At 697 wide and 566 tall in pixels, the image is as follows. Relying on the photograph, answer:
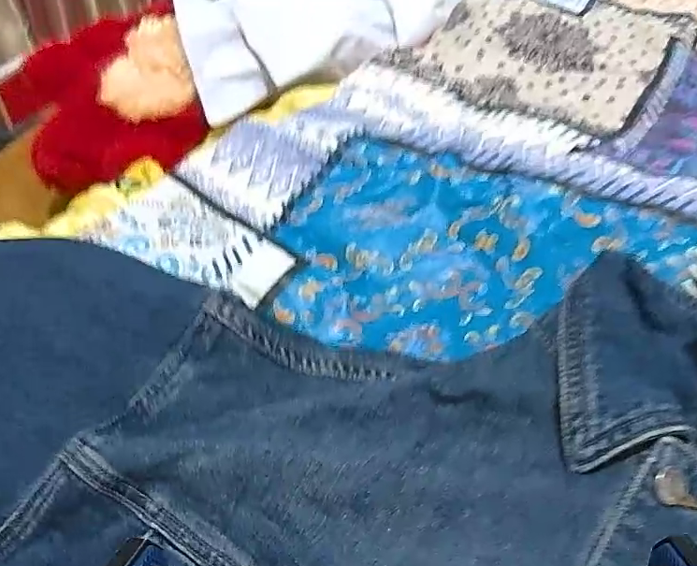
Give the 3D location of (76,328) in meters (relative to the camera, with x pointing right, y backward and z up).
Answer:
(-0.148, -0.287, -0.020)

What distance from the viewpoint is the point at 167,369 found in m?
0.282

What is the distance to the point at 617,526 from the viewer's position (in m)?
0.185

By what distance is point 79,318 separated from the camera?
0.291 m

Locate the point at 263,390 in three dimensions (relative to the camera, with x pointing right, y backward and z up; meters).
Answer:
(-0.041, -0.272, -0.051)

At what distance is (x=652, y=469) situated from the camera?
19.6 cm

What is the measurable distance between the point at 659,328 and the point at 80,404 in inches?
11.14

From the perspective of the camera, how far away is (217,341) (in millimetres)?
294

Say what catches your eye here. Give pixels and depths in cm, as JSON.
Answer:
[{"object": "white shirt", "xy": [307, 23], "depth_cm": 57.8}, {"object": "blue denim jacket", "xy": [400, 491], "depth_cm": 22.0}, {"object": "red plush toy", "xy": [92, 117], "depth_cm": 49.6}, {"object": "patchwork quilt", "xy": [494, 248], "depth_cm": 32.9}]

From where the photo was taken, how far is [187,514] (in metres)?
0.227

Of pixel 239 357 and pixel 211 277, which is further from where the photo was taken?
pixel 211 277

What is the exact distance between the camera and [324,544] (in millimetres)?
208

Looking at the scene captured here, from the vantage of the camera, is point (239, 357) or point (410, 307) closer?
point (239, 357)

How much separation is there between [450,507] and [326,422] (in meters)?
0.070

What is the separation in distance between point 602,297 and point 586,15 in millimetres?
429

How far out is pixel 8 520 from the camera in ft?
0.736

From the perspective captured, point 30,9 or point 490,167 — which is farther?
point 30,9

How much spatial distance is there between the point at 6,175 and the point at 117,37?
218 mm
